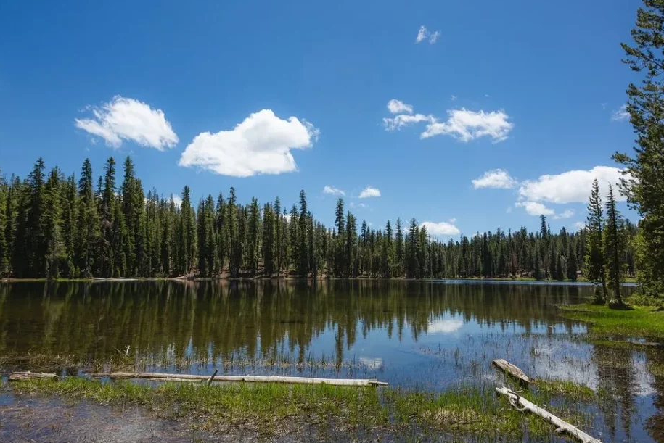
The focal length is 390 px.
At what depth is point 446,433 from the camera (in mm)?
10658

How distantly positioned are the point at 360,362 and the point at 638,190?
17.5 meters

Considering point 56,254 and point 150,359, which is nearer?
point 150,359

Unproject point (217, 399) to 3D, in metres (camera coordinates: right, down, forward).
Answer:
(-3.64, 5.64, 12.24)

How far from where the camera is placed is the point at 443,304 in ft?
167

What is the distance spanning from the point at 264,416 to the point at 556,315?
38.2 metres

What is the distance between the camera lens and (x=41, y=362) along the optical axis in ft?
58.0

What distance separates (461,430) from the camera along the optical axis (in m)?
10.9

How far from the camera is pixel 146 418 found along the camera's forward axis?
10.8 m

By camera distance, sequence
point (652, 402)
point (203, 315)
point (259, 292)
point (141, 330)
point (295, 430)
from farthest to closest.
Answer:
point (259, 292) > point (203, 315) > point (141, 330) > point (652, 402) > point (295, 430)

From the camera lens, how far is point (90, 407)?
11.6 meters

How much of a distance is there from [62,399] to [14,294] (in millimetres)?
47387

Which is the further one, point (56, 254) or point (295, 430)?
point (56, 254)

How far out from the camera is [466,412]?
12.0 m

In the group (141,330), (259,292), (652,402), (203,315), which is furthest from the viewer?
(259,292)

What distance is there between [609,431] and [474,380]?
19.2 ft

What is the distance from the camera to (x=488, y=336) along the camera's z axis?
93.1ft

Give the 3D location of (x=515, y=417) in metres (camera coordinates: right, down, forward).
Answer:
(5.43, 5.83, 11.63)

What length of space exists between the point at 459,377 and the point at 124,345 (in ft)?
59.5

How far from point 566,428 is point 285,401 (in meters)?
8.02

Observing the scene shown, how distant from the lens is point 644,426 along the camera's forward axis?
37.9 ft

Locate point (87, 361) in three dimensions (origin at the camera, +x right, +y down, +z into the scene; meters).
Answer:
(-11.60, 6.64, 18.17)

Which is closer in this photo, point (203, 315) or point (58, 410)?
point (58, 410)
